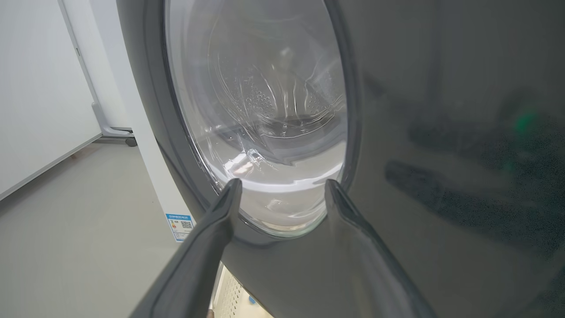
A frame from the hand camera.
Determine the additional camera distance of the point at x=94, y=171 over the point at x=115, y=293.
Roughly 17.3 inches

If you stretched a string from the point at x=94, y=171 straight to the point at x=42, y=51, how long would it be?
Roughly 20.4 inches

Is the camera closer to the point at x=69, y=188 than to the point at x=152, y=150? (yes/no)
No

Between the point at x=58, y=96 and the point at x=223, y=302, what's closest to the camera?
The point at x=223, y=302

